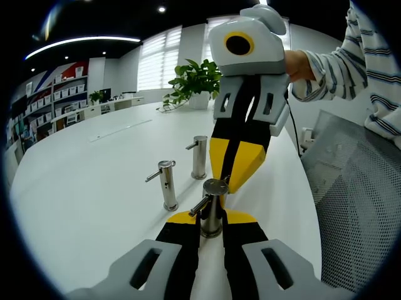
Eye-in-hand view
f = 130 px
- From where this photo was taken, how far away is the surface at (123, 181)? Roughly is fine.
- Around 0.18m.
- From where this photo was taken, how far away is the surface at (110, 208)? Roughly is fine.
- Around 0.13m.
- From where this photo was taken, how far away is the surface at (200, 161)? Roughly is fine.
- Around 0.19m.
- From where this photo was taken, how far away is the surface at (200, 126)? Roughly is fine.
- Around 0.48m.
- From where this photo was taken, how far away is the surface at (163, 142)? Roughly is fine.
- Around 0.33m.
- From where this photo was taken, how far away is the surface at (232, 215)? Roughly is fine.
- Around 0.10m.
